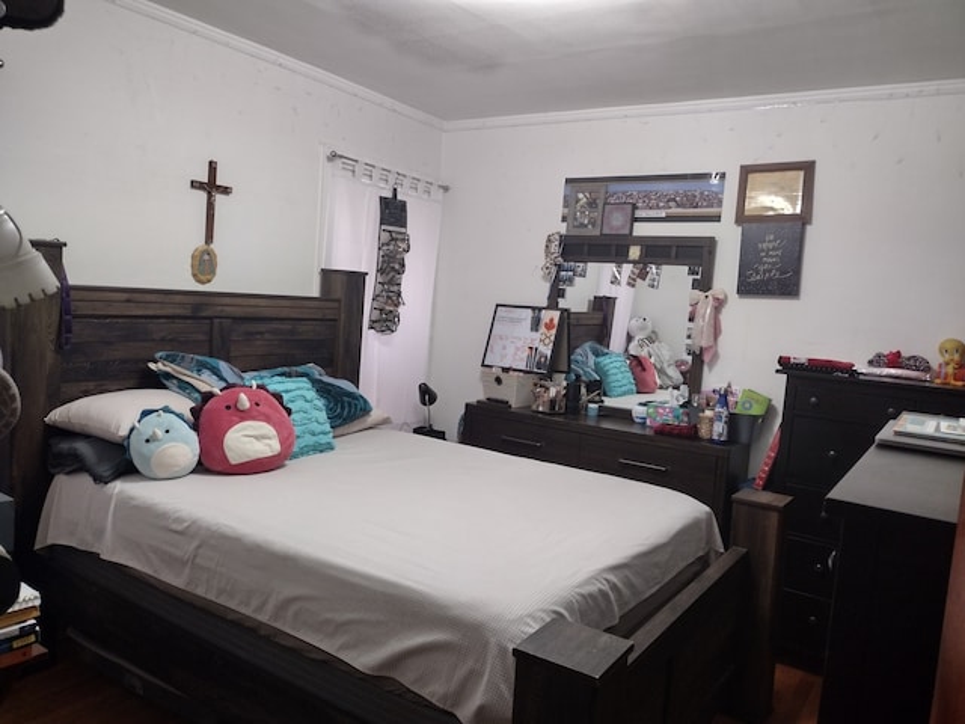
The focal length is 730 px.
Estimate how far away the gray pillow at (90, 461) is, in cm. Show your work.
Opposite edges: (47, 450), (134, 468)
Real size ≈ 28.6 cm
Apparent size = √((134 - 47)² + (468 - 450)²) = 89 px
Depth = focal length · real size / apparent size = 730 · 28.6 / 89 = 234.6 cm
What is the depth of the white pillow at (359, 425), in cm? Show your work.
Opposite edges: (333, 432), (388, 415)
Real size ≈ 25.5 cm
Apparent size = √((388 - 333)² + (432 - 415)²) = 58 px
Depth = focal length · real size / apparent size = 730 · 25.5 / 58 = 320.9 cm
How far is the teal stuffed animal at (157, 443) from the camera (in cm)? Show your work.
Opposite edges: (124, 443), (198, 443)
Real size ≈ 23.4 cm
Apparent size = 198 - 124 = 74 px
Depth = focal length · real size / apparent size = 730 · 23.4 / 74 = 230.8 cm
